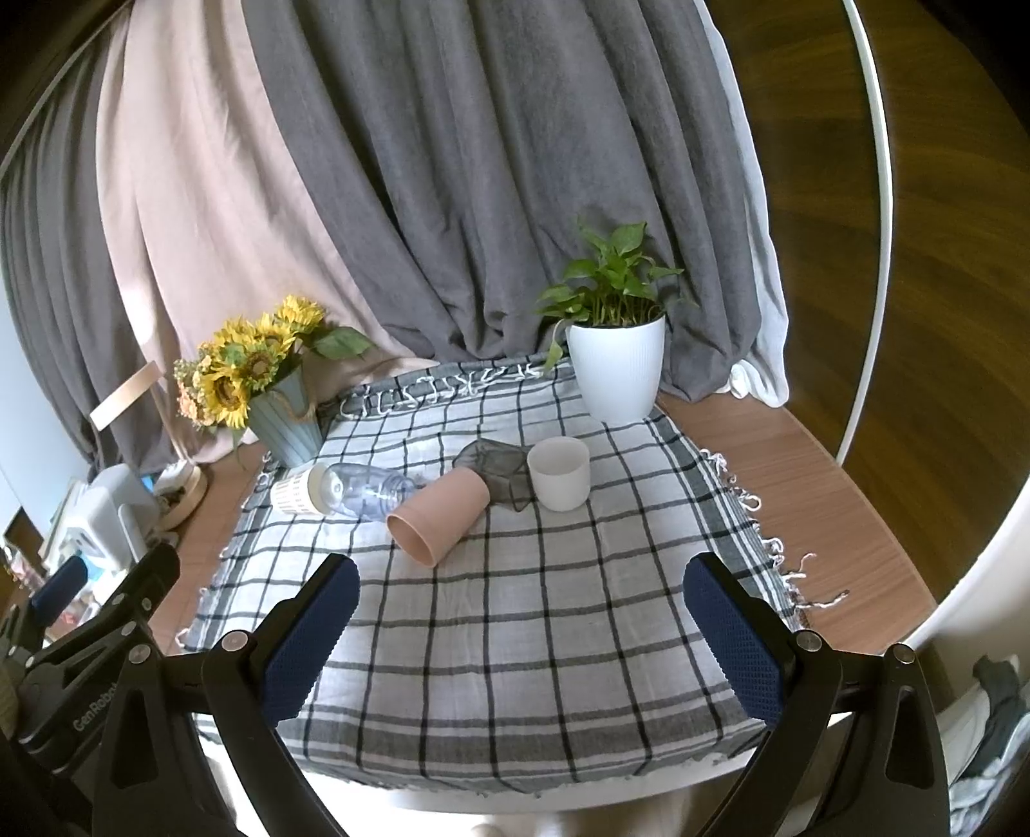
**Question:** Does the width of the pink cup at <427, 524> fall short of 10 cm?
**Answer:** Yes.

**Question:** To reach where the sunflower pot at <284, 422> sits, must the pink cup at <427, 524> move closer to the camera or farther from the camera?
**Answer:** farther

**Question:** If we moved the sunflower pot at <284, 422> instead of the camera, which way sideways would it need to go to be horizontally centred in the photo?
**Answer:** right

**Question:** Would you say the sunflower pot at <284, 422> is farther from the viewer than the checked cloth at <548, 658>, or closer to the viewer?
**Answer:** farther

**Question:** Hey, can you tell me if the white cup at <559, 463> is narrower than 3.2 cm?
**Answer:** No.

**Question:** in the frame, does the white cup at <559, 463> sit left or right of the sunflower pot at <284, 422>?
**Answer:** right

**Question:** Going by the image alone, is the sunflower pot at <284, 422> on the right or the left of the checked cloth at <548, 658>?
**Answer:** left

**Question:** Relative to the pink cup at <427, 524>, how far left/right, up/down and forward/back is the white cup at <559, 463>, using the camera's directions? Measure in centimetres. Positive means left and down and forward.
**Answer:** [-13.4, -5.9, +4.4]

